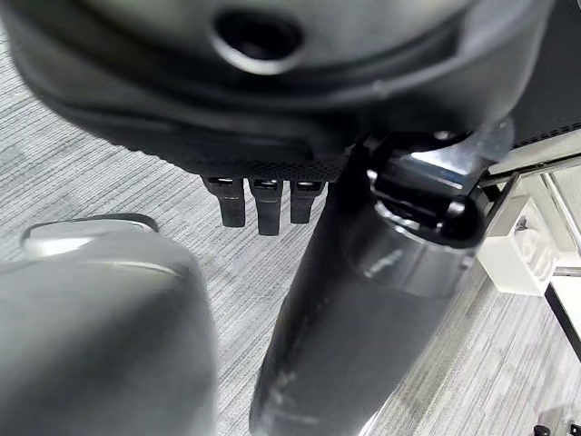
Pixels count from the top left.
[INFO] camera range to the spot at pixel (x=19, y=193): 53cm
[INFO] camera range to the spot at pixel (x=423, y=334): 7cm
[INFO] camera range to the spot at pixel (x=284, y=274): 73cm
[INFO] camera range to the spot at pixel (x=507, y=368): 106cm
